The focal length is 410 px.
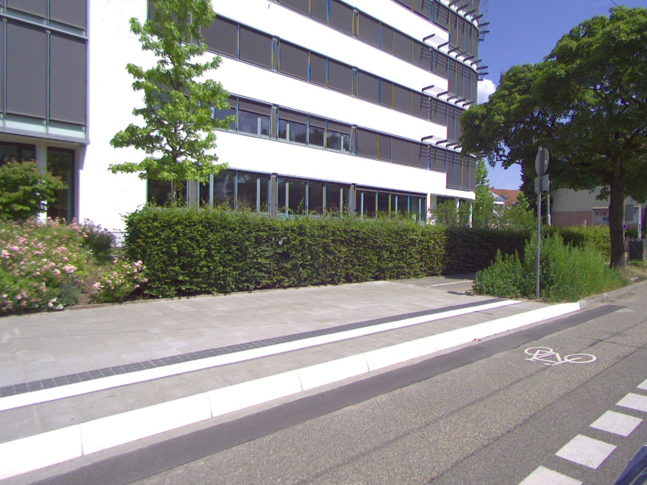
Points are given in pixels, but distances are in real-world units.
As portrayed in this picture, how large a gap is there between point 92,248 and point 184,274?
3473 mm

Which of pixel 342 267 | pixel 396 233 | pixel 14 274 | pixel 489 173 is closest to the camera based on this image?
pixel 14 274

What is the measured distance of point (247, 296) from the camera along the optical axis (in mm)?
8933

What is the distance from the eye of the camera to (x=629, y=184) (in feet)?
56.8

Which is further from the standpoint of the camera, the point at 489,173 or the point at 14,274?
the point at 489,173

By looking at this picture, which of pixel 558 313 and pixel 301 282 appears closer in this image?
pixel 558 313

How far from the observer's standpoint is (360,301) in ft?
27.9

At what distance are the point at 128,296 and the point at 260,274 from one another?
291 cm

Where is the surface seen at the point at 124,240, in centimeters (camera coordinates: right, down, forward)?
(-394, -3, 823)

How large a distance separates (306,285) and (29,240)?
6098 mm

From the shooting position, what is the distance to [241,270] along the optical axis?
9.52 meters

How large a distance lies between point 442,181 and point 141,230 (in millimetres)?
23304

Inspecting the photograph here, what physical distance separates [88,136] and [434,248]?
12.5 metres

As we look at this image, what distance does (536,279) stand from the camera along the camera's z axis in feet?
31.7

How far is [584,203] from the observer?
58557 mm

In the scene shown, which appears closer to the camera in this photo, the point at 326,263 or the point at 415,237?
the point at 326,263

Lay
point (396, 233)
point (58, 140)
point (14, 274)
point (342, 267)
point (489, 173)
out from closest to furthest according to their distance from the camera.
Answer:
1. point (14, 274)
2. point (342, 267)
3. point (396, 233)
4. point (58, 140)
5. point (489, 173)

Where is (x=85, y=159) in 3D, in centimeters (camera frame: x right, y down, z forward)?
(-827, -278, 1437)

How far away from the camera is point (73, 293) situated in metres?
7.34

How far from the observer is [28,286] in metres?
6.79

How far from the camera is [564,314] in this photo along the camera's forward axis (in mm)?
8497

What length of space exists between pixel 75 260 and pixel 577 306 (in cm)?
1049

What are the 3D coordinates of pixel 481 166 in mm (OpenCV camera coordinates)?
(13532, -6289, 35431)
